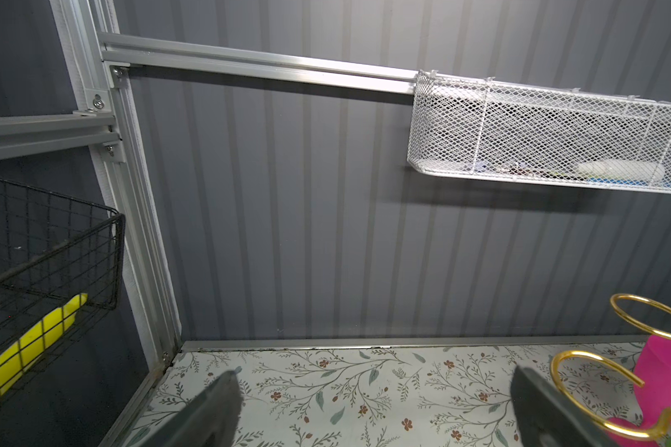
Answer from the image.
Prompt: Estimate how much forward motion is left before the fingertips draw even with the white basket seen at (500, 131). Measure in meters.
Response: ~0.312 m

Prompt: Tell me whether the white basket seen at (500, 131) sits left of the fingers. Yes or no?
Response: no

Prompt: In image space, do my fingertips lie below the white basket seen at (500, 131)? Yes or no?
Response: yes

